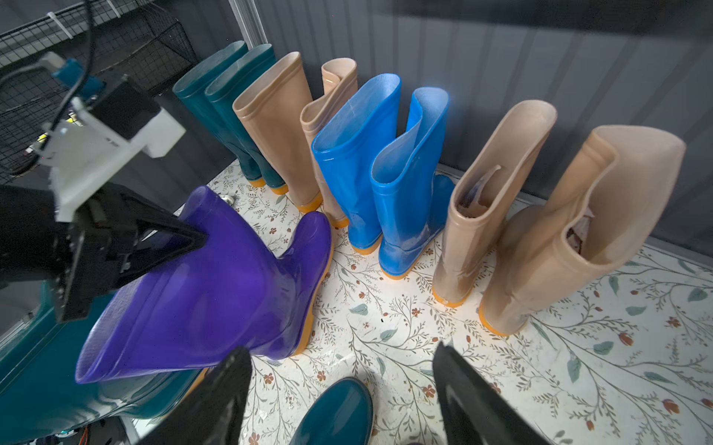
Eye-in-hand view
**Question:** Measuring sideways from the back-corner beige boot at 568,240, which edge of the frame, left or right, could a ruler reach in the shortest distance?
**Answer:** right

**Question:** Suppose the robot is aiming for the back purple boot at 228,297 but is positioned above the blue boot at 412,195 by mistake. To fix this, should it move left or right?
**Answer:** left

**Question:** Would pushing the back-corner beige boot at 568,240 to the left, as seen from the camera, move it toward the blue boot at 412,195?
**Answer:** yes

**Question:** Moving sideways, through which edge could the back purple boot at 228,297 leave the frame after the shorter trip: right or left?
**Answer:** left

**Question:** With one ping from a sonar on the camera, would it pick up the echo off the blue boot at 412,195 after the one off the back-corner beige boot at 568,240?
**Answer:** yes

